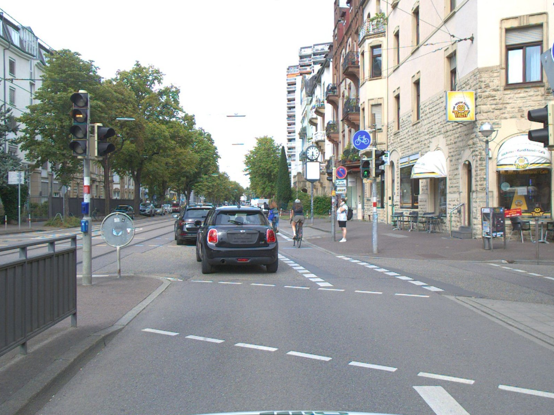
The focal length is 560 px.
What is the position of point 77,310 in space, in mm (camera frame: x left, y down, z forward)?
(2738, 1346, 7665)

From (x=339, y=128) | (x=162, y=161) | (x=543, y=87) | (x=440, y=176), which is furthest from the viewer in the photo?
(x=162, y=161)

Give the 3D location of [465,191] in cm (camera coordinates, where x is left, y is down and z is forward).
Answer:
(-731, -59, 2172)

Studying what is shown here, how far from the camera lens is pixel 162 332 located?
263 inches

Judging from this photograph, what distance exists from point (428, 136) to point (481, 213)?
22.5ft

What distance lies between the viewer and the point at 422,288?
10.2 meters

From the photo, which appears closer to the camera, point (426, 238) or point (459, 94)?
point (459, 94)

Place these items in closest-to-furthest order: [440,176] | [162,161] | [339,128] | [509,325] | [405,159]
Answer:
[509,325] → [440,176] → [405,159] → [339,128] → [162,161]

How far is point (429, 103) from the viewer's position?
1017 inches

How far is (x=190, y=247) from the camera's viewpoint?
63.7ft

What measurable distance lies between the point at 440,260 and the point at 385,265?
2.11 metres

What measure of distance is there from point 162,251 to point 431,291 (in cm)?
1018

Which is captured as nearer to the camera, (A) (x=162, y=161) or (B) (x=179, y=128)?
(B) (x=179, y=128)

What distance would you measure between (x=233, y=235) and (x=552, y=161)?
498 inches

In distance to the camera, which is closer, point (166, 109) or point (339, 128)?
point (339, 128)

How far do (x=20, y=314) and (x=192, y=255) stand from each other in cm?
1172

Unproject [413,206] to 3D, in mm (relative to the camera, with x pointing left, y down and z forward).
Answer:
(-6926, -44, 28476)

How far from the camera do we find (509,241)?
18977 mm

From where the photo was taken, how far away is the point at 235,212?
11908mm

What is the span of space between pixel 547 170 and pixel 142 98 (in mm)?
51510

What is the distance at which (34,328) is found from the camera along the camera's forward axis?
521cm

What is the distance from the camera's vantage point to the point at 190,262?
14.5 metres

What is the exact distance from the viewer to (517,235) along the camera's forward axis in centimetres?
1954
